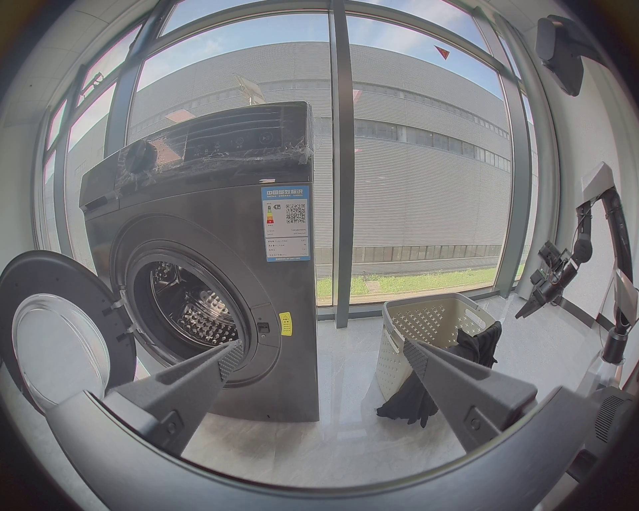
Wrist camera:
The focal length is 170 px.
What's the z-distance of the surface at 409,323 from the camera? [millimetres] 627
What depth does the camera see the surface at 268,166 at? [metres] 0.218
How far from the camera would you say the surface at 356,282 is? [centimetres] 105.0
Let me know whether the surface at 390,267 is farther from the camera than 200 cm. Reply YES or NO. NO
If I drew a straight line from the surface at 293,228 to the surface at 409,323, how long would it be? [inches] 25.0
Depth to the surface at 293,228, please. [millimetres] 251
